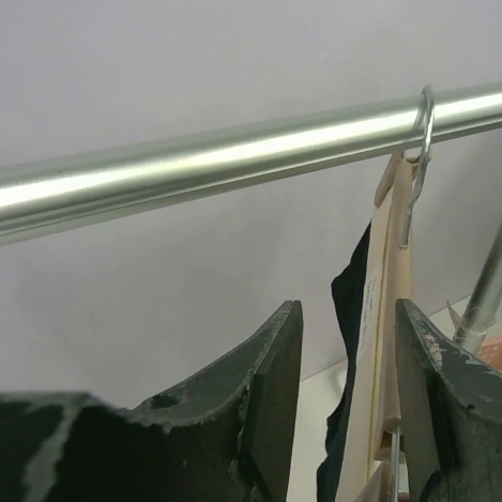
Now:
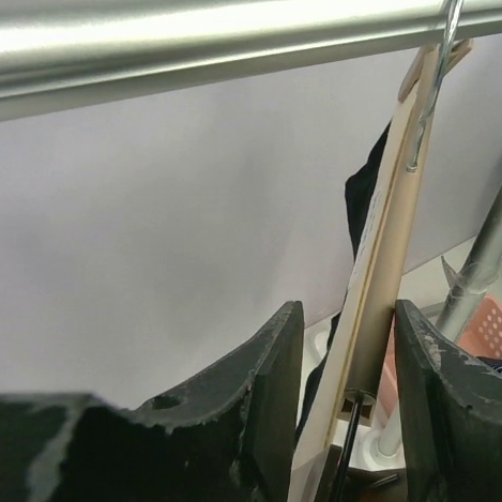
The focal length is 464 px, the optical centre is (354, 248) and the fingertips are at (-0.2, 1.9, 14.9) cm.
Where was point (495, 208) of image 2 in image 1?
[489, 262]
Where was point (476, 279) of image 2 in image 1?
[476, 322]
